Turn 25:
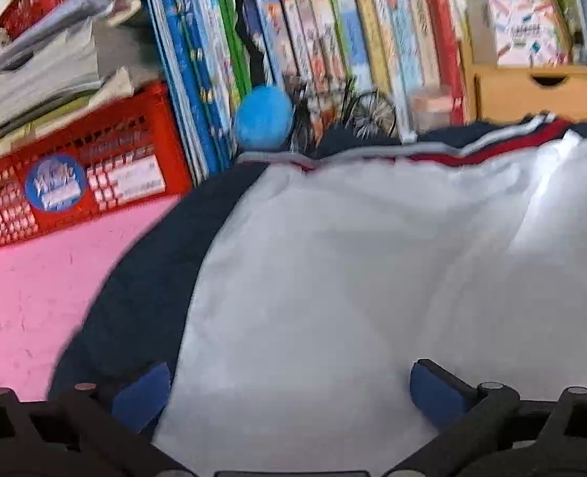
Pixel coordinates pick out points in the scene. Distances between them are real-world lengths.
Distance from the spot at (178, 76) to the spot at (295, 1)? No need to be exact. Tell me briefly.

Roughly 164mm in a straight line.

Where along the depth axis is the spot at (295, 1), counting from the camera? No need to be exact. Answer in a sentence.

The spot at (295, 1) sits about 412mm away.

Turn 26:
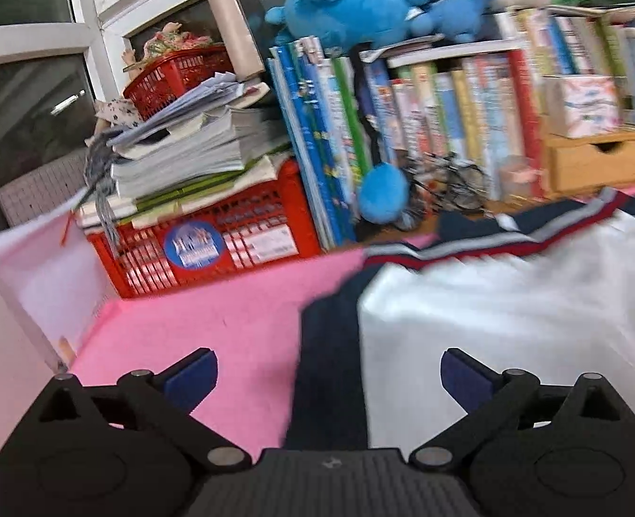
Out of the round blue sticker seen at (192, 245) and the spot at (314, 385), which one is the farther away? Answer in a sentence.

The round blue sticker seen at (192, 245) is further away.

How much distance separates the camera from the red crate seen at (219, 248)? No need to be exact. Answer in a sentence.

It's roughly 503mm from the lens.

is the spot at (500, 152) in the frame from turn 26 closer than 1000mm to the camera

yes

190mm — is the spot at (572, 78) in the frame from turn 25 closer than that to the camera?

no

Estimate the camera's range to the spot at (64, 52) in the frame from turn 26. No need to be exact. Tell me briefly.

Depth: 471mm.

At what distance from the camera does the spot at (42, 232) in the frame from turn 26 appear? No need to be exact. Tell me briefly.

Close to 412mm.

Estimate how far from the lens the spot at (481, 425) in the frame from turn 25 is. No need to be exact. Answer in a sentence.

It's about 71mm away.

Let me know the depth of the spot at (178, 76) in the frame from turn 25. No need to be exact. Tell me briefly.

Looks like 415mm.

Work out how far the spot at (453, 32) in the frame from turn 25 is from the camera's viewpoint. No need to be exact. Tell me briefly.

416mm, roughly.

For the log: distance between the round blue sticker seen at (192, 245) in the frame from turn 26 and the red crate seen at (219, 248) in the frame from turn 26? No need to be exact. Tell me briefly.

approx 44mm

